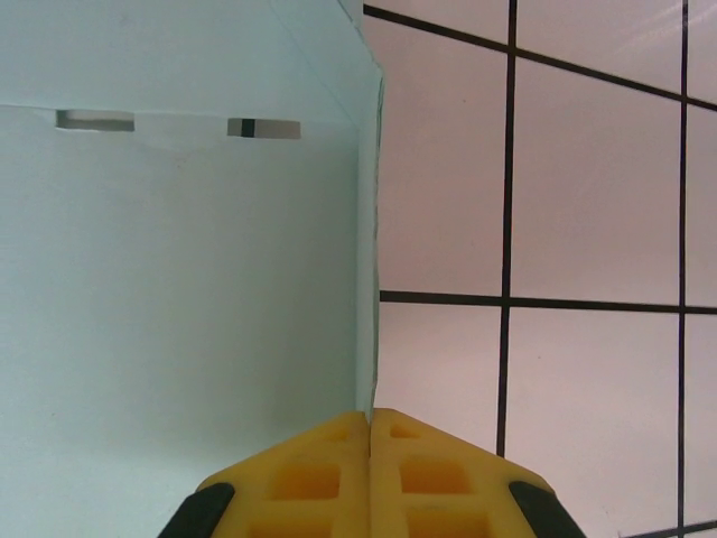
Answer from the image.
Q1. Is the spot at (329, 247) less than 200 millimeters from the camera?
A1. Yes.

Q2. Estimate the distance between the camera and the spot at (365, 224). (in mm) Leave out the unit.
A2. 148

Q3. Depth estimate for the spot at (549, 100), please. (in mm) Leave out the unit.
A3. 181

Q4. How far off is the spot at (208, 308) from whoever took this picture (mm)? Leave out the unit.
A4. 132

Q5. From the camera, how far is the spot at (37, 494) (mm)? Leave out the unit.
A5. 117

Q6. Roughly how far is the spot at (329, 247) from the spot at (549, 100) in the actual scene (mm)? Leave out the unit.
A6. 114

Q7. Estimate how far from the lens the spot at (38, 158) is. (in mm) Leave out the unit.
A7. 118

